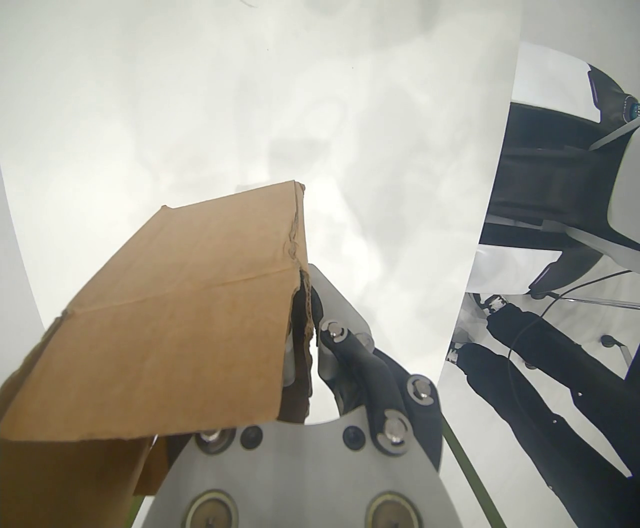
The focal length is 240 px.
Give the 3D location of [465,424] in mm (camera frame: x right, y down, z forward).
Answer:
(904, 887, 1289)

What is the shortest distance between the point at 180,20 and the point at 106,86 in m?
0.10

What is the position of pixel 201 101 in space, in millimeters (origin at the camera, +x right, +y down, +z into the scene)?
(-109, -173, 241)

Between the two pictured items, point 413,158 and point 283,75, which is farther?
point 413,158

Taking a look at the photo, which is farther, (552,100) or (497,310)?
(497,310)

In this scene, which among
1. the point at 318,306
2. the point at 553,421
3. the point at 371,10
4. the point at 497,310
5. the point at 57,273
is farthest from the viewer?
the point at 497,310

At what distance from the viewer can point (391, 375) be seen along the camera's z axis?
0.07 metres

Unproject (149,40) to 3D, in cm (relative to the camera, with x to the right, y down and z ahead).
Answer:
(-15.6, -22.8, 21.8)

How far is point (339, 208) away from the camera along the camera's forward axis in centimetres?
28.8

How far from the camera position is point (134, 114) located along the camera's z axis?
0.784 ft

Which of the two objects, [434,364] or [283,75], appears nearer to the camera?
[283,75]

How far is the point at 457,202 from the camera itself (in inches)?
11.62

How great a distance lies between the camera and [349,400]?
3.01 inches

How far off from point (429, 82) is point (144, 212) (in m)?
0.35

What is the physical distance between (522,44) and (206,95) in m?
0.66

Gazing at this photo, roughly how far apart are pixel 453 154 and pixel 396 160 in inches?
2.78

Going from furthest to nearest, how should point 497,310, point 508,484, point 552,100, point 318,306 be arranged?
point 508,484
point 497,310
point 552,100
point 318,306

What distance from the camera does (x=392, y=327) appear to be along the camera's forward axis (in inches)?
13.77

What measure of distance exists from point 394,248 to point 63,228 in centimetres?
41.0

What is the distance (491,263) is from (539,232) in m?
0.21

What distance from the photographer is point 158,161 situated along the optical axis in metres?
0.26

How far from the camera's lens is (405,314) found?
343 mm

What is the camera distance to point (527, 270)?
23.82 inches
